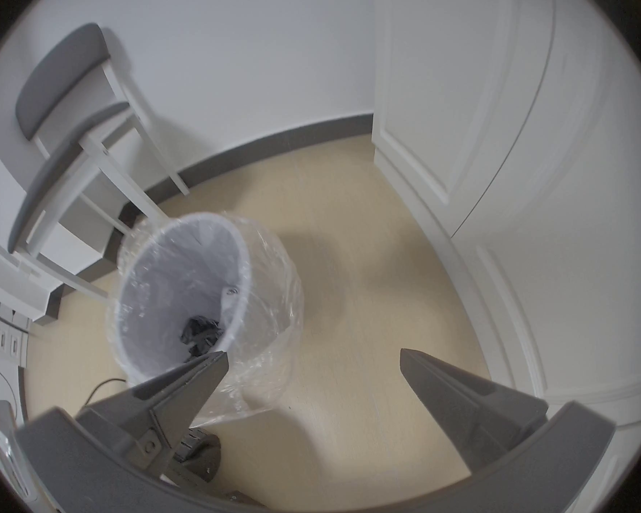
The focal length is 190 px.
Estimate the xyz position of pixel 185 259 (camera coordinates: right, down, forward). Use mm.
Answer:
(-219, 3, 261)

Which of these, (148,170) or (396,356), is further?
(148,170)

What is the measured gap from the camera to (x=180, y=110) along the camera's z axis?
1.386 ft

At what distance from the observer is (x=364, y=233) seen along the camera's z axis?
1.579 feet

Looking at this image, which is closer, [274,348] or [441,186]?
[274,348]

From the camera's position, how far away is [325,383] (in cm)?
32.1

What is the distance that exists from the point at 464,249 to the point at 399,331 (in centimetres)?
20.8

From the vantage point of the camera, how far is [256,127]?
58.0 centimetres

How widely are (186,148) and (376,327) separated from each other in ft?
2.766

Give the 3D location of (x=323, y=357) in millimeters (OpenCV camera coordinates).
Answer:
(7, 202, 347)

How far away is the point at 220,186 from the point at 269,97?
372mm

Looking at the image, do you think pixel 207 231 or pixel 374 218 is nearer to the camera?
pixel 207 231

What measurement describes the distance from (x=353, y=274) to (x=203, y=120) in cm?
69.9

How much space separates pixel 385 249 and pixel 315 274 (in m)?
0.185

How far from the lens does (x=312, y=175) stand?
615mm

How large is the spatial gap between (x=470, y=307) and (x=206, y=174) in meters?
0.965

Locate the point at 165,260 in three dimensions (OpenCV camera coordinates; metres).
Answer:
(-0.244, 0.005, 0.240)

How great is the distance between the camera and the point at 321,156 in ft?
2.194

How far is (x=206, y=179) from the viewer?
67.4 centimetres

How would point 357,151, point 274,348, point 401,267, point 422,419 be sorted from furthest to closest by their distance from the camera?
point 357,151 → point 401,267 → point 422,419 → point 274,348

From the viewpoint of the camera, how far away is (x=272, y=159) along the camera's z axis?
2.272 feet

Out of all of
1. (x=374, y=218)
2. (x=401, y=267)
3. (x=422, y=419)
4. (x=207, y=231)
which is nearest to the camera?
(x=207, y=231)

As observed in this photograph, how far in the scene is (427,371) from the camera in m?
0.067
